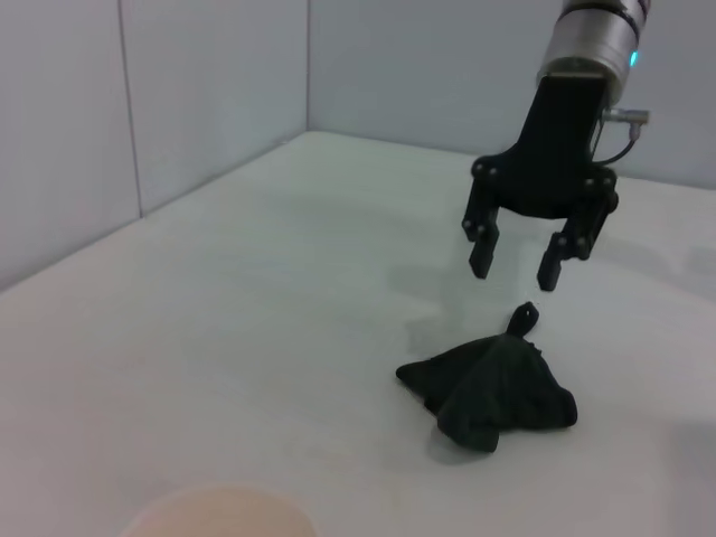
**Tell me the distance between the camera and the surface at <65, 298>.**
Approximately 54.2 centimetres.

**please estimate depth for the surface at <236, 319>**
That's 52.5 centimetres.

**Tell me whether the surface at <204, 128> is closer to the camera than the surface at <684, 286>. Reply YES or NO.**
NO

**how far away is the surface at <699, 431> from the camera in this shot**
Maybe 43.4 centimetres.

